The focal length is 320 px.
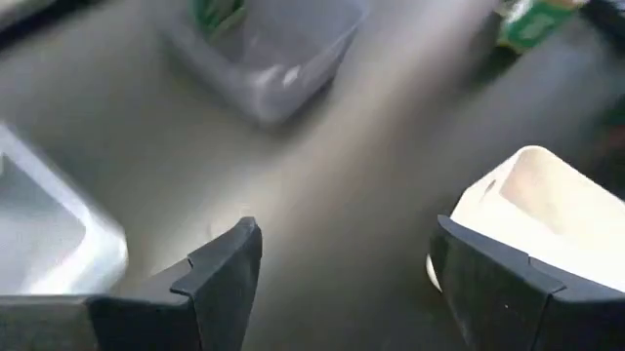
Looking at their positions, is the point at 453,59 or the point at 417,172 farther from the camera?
the point at 453,59

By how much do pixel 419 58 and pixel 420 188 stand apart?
17.0 cm

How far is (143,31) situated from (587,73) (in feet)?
1.84

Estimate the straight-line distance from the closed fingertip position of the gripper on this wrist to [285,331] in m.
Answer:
0.20

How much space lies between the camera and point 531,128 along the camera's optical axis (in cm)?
38.1

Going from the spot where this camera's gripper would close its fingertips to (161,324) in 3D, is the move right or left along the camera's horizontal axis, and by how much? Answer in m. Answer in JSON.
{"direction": "left", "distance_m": 0.034}

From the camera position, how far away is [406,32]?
0.40 metres

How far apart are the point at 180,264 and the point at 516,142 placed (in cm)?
40.6

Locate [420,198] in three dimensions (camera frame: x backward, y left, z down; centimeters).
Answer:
(-32.7, -10.9, 2.0)

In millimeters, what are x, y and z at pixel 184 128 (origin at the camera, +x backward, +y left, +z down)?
(-310, 129, -50)

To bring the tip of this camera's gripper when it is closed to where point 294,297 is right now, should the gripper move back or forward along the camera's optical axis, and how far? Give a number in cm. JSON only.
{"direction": "forward", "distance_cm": 16.7}

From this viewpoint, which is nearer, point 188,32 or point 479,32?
point 188,32

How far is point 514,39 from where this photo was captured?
39.6cm

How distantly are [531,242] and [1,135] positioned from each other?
1.706ft

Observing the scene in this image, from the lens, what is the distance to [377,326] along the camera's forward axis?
0.28m

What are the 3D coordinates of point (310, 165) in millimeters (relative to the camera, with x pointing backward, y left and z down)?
(-319, 5, -14)

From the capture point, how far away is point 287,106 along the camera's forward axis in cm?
30.3

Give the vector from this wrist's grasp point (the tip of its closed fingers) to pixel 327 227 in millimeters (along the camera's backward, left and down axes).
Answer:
(-192, -1, 27)

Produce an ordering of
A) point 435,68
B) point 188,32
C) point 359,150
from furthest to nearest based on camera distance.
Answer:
point 435,68, point 359,150, point 188,32

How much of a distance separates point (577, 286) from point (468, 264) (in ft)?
0.08

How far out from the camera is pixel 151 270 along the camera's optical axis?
0.27 metres

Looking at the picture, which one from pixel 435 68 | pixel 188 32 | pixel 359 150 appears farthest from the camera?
pixel 435 68

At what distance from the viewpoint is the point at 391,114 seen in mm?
354

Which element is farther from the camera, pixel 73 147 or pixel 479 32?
pixel 479 32

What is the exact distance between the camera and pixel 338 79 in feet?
1.17

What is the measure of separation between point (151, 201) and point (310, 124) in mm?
169

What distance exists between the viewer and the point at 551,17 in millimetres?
356
